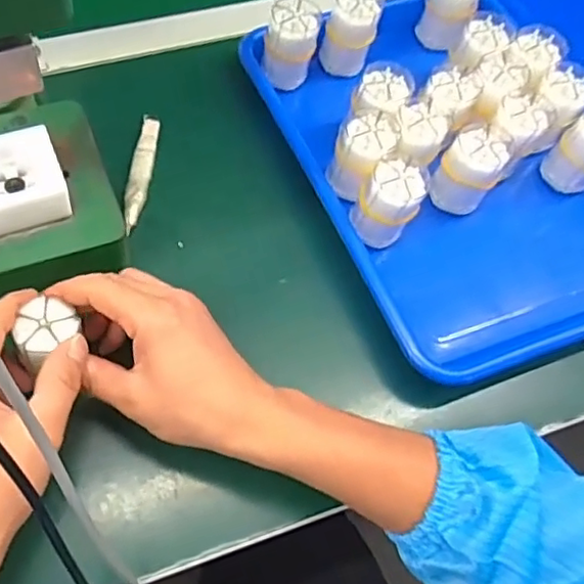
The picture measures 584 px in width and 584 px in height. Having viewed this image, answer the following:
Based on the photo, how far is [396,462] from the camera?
0.355m

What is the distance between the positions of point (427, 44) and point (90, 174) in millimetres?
340

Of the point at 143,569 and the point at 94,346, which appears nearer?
the point at 143,569

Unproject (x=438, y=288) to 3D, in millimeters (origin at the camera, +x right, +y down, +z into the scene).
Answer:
(105, -3, 494)

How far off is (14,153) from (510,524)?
1.166ft

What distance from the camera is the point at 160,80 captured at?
53.2cm

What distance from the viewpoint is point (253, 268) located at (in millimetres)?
464

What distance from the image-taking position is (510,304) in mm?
491

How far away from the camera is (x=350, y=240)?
45.5 centimetres

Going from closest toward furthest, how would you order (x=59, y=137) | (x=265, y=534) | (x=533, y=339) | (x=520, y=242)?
(x=265, y=534) < (x=59, y=137) < (x=533, y=339) < (x=520, y=242)

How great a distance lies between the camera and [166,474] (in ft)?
1.269

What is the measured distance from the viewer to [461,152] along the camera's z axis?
0.467m

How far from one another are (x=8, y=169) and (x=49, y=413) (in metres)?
0.172

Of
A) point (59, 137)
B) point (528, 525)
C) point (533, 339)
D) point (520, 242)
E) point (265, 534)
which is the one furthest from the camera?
point (520, 242)

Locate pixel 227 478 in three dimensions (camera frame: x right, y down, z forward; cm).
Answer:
(-4.0, 11.3, 39.0)

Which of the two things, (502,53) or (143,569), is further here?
(502,53)

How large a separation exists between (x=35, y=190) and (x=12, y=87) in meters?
0.116

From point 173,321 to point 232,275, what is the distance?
4.85 inches

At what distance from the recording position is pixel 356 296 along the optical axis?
475 millimetres

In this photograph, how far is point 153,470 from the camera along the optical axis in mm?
387

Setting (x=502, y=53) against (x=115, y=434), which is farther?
(x=502, y=53)

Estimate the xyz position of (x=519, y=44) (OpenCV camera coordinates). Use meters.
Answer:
(0.173, -0.193, 0.530)

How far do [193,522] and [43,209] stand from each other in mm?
214
